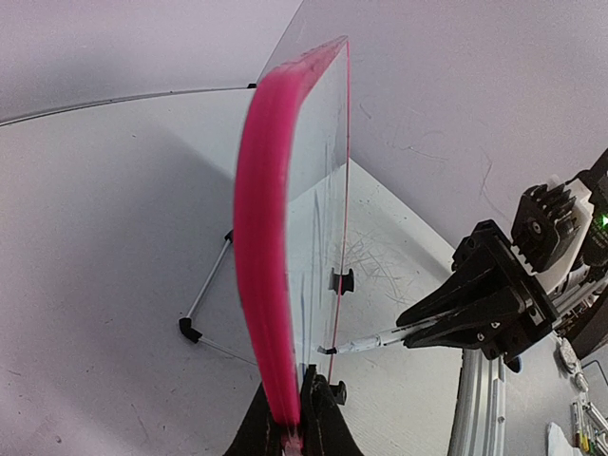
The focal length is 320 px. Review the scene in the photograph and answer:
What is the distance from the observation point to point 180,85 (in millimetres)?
619

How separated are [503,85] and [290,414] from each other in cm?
77.4

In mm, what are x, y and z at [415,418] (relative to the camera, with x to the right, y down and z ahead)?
(143, 235, 321)

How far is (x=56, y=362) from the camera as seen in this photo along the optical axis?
0.189 m

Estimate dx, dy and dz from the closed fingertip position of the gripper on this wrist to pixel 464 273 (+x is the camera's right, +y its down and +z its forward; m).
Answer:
(0.115, -0.017, 0.106)

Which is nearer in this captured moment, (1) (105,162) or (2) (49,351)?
(2) (49,351)

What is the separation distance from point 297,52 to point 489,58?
0.483 m

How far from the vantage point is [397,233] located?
62.8 centimetres

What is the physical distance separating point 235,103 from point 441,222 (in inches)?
22.54

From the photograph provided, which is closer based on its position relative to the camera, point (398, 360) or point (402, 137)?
point (398, 360)

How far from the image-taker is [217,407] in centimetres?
23.8

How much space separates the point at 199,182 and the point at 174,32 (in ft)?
1.034

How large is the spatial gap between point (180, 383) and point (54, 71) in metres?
0.462

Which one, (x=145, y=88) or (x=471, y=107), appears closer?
(x=145, y=88)

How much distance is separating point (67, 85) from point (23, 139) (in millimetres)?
137

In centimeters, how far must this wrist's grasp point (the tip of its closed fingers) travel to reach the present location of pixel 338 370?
26.3

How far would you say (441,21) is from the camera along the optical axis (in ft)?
1.925

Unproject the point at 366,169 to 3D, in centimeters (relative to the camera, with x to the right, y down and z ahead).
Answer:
(17.9, -13.4, 80.5)

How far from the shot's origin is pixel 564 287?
206mm

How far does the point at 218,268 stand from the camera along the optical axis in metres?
0.346

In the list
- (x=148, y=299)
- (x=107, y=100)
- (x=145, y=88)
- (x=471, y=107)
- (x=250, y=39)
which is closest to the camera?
(x=148, y=299)

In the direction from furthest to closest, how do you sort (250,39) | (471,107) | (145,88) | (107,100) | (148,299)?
1. (250,39)
2. (471,107)
3. (145,88)
4. (107,100)
5. (148,299)

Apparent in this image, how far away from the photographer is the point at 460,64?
60.6cm

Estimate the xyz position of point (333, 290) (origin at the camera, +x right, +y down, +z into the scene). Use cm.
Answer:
(4.9, 8.9, 41.5)

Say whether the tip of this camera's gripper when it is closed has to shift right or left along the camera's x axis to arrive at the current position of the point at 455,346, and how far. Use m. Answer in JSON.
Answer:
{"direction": "right", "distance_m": 0.118}

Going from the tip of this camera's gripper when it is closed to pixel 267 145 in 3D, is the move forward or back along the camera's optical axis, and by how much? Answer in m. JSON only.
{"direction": "back", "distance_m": 0.052}

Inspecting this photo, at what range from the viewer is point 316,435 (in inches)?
2.50
